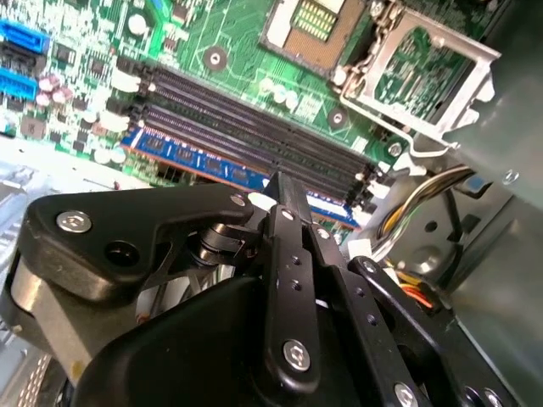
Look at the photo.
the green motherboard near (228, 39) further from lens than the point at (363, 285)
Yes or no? Yes.
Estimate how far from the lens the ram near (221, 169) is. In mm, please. 176 mm.
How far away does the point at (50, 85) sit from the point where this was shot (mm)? 158 mm.
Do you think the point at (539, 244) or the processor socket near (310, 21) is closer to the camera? The processor socket near (310, 21).
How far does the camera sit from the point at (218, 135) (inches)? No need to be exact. 7 in.
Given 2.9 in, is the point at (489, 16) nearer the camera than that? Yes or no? No.
